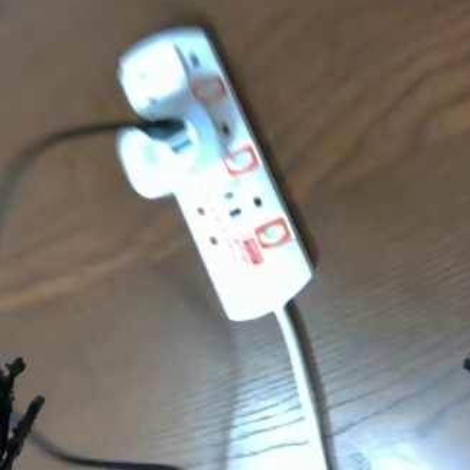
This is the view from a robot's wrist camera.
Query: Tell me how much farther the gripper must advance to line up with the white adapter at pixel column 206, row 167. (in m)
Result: The white adapter at pixel column 206, row 167 is 0.215 m ahead.
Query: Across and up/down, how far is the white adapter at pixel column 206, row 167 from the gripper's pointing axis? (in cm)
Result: Shift 1.4 cm to the left and 3.1 cm down.
